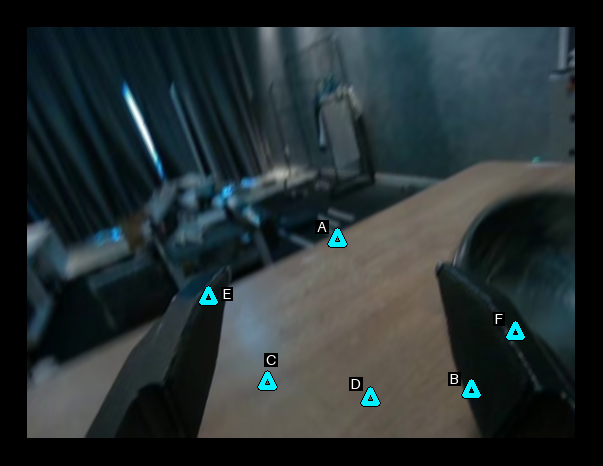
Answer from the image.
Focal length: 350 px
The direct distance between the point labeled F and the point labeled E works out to 7.0 centimeters.
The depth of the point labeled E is 8.8 centimeters.
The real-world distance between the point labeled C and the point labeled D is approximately 10.0 centimeters.
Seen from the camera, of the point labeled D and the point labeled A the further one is the point labeled A.
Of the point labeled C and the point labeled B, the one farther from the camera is the point labeled C.
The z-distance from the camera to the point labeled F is 7.3 centimeters.
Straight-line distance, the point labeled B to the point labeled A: 50.9 centimeters.
